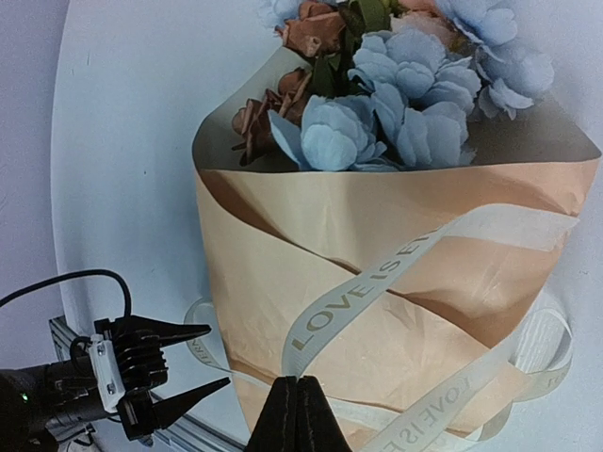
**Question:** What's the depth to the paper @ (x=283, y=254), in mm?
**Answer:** 188 mm.

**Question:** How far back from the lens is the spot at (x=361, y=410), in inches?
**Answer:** 8.5 in.

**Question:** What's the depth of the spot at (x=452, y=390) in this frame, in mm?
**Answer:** 162 mm.

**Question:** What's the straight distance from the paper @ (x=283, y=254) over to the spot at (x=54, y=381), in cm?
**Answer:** 21.2 cm.

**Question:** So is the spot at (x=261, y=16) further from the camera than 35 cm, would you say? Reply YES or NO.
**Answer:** NO.

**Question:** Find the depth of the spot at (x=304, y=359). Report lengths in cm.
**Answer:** 10.1 cm.

